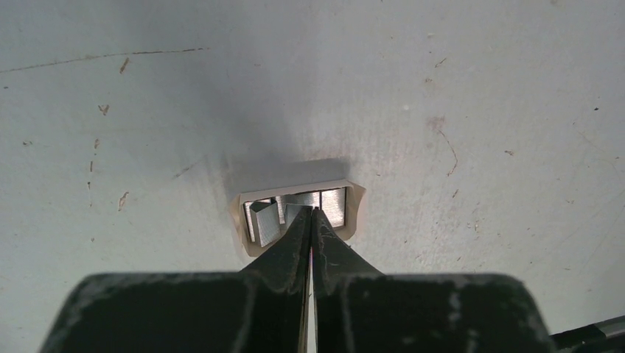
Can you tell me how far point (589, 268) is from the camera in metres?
0.277

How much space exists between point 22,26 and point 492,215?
0.812ft

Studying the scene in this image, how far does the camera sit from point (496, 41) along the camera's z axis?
0.141 m

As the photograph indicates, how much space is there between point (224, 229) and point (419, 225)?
0.115 metres

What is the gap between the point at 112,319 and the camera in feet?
0.101

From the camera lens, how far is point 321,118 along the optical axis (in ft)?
0.467

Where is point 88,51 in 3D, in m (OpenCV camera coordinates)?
(-0.078, -0.044, 0.109)

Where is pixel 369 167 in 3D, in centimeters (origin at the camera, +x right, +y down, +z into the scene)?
(2.8, -0.5, 16.3)

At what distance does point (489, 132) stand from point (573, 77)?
0.048 meters

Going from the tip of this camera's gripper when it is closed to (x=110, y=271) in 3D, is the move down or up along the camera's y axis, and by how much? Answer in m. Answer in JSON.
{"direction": "down", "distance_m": 0.030}

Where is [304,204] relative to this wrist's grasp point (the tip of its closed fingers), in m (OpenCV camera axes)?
(-0.003, -0.004, 0.011)

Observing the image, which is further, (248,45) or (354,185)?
(354,185)

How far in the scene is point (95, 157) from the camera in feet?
0.422

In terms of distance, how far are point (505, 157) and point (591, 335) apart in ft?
1.098

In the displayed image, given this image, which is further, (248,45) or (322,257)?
(248,45)

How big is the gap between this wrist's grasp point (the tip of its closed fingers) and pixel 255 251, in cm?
3.7

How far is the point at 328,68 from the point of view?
0.131 meters

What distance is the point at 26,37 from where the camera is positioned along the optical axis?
10.3cm

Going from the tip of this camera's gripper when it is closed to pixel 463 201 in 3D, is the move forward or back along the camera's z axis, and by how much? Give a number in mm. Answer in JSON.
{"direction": "forward", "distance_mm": 43}

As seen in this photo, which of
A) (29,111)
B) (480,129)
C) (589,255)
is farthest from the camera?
(589,255)

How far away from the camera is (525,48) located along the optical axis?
147 millimetres

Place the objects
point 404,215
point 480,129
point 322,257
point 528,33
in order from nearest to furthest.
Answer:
1. point 322,257
2. point 528,33
3. point 480,129
4. point 404,215

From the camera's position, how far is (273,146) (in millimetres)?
144

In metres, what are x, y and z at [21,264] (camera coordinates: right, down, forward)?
(-0.137, 0.041, 0.147)

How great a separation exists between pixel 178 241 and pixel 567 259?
0.298m

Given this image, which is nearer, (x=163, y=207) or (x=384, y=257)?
(x=163, y=207)

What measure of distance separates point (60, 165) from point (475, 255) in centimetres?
24.7
